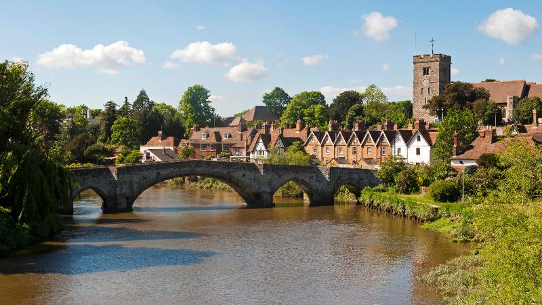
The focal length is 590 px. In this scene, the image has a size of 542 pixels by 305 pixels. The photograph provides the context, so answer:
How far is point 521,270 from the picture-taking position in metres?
18.4

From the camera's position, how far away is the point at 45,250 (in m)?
32.6

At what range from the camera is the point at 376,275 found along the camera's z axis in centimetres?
2830

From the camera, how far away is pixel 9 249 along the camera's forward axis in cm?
3114

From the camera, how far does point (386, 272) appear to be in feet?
94.9

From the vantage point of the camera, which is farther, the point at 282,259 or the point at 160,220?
the point at 160,220

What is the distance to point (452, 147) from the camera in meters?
58.0

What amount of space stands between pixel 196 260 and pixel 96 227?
12.1 metres

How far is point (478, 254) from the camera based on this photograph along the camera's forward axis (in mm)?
29984

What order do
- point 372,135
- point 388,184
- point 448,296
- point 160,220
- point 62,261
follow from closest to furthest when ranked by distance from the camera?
point 448,296 < point 62,261 < point 160,220 < point 388,184 < point 372,135

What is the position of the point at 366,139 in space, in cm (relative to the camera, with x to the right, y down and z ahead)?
(1128, -155, 6950)

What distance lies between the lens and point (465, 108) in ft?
250

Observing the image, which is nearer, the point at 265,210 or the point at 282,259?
the point at 282,259

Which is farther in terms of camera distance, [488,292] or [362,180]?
[362,180]

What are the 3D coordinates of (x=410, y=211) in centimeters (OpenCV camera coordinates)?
(1059, 449, 4472)

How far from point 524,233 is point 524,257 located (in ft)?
6.20

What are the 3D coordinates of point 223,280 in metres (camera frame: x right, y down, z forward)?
(-2.16, 5.87, 27.14)

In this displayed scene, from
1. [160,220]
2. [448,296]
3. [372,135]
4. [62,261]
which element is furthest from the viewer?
[372,135]

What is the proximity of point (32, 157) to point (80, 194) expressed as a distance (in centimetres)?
3188

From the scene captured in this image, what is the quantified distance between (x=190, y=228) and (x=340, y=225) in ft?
35.2

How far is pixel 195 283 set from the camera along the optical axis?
26562mm

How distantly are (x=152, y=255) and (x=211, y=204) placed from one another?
74.4ft

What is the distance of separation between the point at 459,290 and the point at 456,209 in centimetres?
1691
